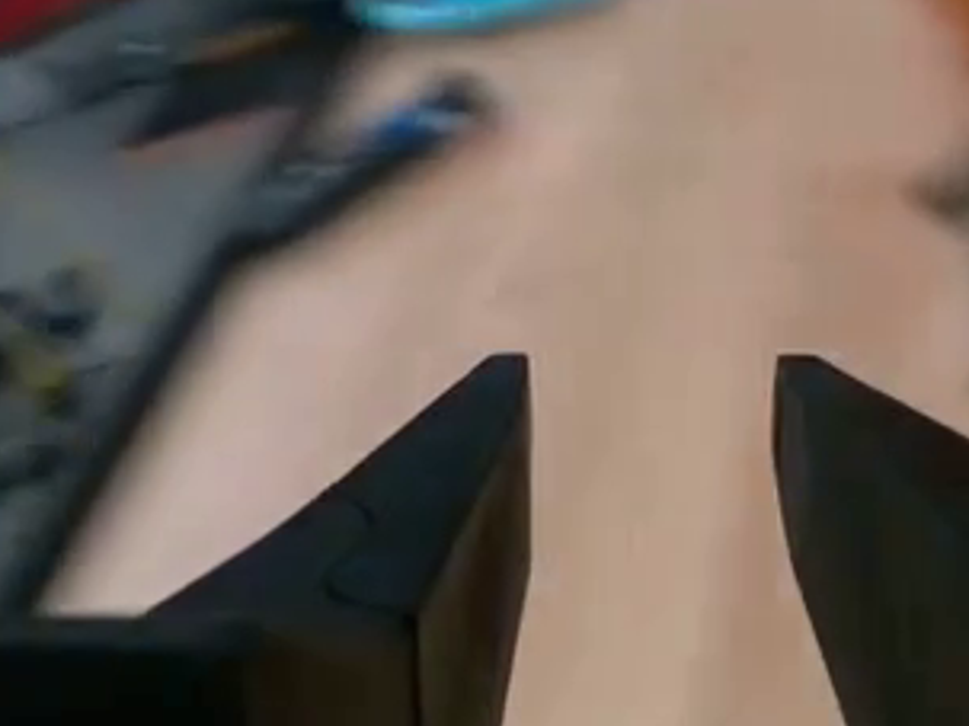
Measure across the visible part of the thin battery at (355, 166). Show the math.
Real span ≈ 14.5 cm
Edges: (235, 232), (488, 95)
Span in pixels = √((488 − 235)² + (232 − 95)²) = 288 px
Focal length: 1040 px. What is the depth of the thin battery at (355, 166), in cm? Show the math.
Distance = focal length × real span ÷ span in pixels = 1040 × 14.5 ÷ 288 = 52.4 cm
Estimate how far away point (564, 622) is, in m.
0.290
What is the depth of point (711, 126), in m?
0.406
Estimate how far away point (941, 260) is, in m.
0.303
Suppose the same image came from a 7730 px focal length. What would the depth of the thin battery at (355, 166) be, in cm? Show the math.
Distance = focal length × real span ÷ span in pixels = 7730 × 14.5 ÷ 288 = 389.2 cm
